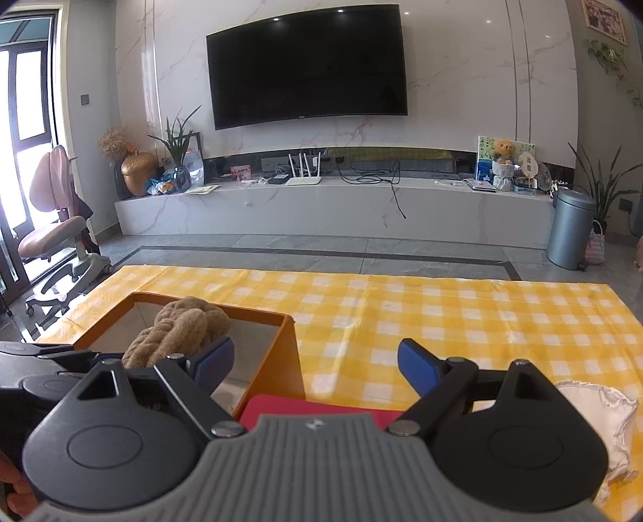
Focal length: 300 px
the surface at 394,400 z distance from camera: 0.9 ft
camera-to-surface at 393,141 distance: 4.9 ft
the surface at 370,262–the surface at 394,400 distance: 3.5 ft
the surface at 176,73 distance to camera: 5.0 ft
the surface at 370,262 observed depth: 4.3 ft
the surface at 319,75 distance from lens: 4.3 ft
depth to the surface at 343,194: 4.8 ft
